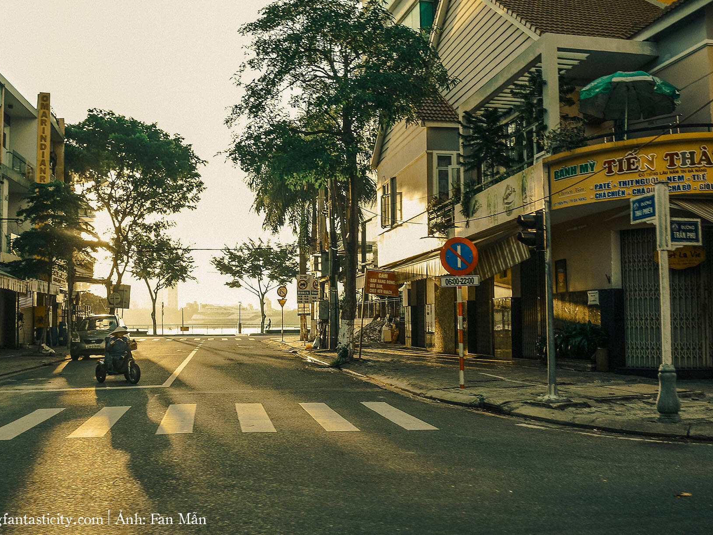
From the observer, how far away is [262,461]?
6.71 metres

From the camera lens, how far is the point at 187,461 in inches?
266

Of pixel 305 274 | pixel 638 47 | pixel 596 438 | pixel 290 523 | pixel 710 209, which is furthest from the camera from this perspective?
pixel 305 274

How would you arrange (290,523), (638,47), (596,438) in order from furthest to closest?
1. (638,47)
2. (596,438)
3. (290,523)

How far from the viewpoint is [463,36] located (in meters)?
22.1

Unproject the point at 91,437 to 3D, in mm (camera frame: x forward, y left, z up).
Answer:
(8173, 3182, -2037)

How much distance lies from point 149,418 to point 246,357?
15.0m

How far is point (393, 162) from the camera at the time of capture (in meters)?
28.8

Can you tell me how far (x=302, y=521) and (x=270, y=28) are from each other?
17.8 m

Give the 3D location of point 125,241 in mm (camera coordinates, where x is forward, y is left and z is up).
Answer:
(39145, 13253, 1507)

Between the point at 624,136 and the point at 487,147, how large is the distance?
12.0 feet

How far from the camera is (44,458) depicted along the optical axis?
6930 mm

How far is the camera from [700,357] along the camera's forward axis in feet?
46.3

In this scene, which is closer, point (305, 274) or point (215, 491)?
point (215, 491)

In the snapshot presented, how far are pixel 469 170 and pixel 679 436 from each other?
1255 cm

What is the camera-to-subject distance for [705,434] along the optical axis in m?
8.26

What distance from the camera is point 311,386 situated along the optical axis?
14.2 metres

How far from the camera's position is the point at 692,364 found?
1410cm

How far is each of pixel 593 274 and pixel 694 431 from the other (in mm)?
7863

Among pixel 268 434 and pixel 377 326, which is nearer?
pixel 268 434

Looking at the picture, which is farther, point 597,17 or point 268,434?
point 597,17

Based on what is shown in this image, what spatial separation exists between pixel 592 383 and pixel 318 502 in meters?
9.41

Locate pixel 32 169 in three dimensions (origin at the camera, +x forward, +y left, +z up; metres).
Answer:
(34.73, 16.44, 5.00)
